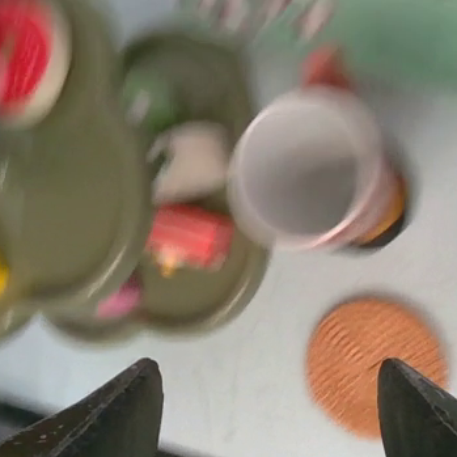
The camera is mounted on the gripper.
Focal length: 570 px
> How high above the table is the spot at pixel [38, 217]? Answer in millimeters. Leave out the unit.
149
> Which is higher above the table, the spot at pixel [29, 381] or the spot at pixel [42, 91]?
spot at pixel [42, 91]
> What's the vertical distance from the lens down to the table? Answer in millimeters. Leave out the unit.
387
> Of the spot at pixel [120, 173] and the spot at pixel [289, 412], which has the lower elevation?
spot at pixel [289, 412]
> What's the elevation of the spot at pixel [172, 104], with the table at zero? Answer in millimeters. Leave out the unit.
18
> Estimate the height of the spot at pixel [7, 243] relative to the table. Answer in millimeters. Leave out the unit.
152
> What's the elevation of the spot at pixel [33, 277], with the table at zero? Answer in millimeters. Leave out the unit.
146
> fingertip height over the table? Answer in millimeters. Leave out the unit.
253
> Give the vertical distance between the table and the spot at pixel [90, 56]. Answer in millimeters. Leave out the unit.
153
